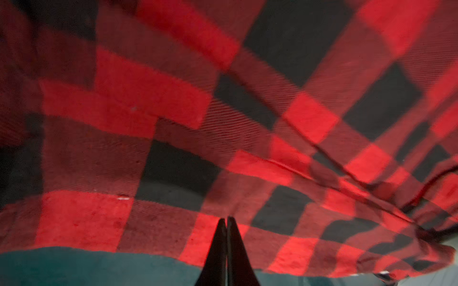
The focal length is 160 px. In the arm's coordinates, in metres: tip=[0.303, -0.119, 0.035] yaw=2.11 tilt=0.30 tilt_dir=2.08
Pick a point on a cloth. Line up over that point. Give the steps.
Cloth: at (173, 99)
Going straight down, the gripper lands at: (216, 201)
Error right in the picture: about -0.020 m
Error up in the picture: about 0.068 m
Picture right, in the arm's axes = (cos(yaw), sin(yaw)) = (cos(2.11), sin(2.11)) = (-0.513, 0.858)
Picture up, in the arm's axes = (-sin(yaw), cos(yaw)) = (-0.858, -0.513)
Move = error right * picture right + error up * picture up = -0.020 * (-0.513, 0.858) + 0.068 * (-0.858, -0.513) = (-0.048, -0.052) m
Target = tip + move = (0.303, -0.119) + (-0.048, -0.052) = (0.255, -0.171) m
Distance to move = sqrt((-0.048)^2 + (-0.052)^2) = 0.071 m
Lined up before the move (within 0.02 m)? 0.071 >= 0.02, so no
